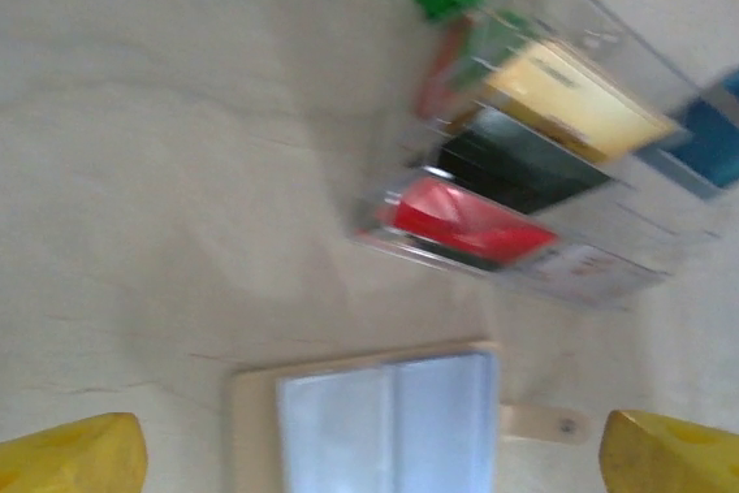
Q: Give the horizontal offset in the image from the fingertips to the card holder at (388, 454).
A: 1.0 centimetres to the right
Q: How far must the arm move sideways so the gripper is aligned with the tan card at (577, 96)?
A. 8.3 centimetres to the left
B. 8.3 centimetres to the right
A: B
Q: How far away along the pointing direction is the red card at (466, 223) from the gripper fingertips?
A. 10.1 centimetres
B. 4.5 centimetres
C. 15.2 centimetres
D. 6.8 centimetres
A: C
Q: Exercise: find the lateral displacement from the fingertips to the blue card at (726, 143).
A. 17.9 centimetres to the left
B. 17.9 centimetres to the right
A: B
Q: Tell me whether the jaws would still fall short of the black card at (524, 161) once pushed 6.4 centimetres along their axis.
A. No
B. Yes
A: B
Q: quick check: the red card at (466, 223) left or right of the tool tip
A. left
B. right
A: B
Q: How far is it, along the gripper's heading, from the fingertips to the card holder at (388, 454)?
A. 11.5 centimetres
B. 7.3 centimetres
C. 18.1 centimetres
D. 28.7 centimetres
A: A
Q: Tell me which way, left or right, the TCP should go for the black card at (524, 161).
A. right
B. left
A: A
